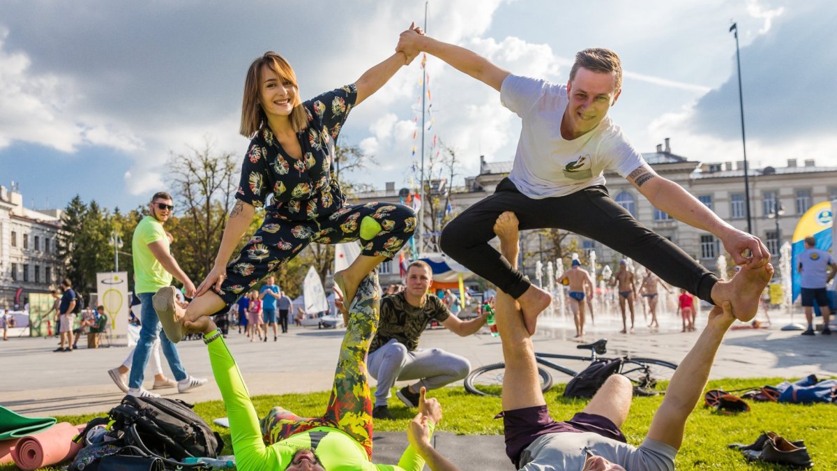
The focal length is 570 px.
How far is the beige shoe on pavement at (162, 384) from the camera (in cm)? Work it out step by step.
Edge pixels: (152, 384), (176, 383)
Actual size across the view ~ 30.1 cm
Size in the image = sqrt((176 - 152)**2 + (384 - 383)**2) = 24 px
Depth = focal length * actual size / size in the image = 570 * 30.1 / 24 = 714.9 cm
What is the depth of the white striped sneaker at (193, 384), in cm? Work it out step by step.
Edge pixels: (178, 391), (206, 379)
Actual size across the view ~ 37.1 cm
Size in the image = sqrt((206 - 178)**2 + (391 - 379)**2) = 30 px
Depth = focal length * actual size / size in the image = 570 * 37.1 / 30 = 704.9 cm
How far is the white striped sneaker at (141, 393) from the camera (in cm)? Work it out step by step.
Edge pixels: (126, 393), (159, 395)
Actual size across the view ~ 34.7 cm
Size in the image = sqrt((159 - 126)**2 + (395 - 393)**2) = 33 px
Depth = focal length * actual size / size in the image = 570 * 34.7 / 33 = 599.4 cm
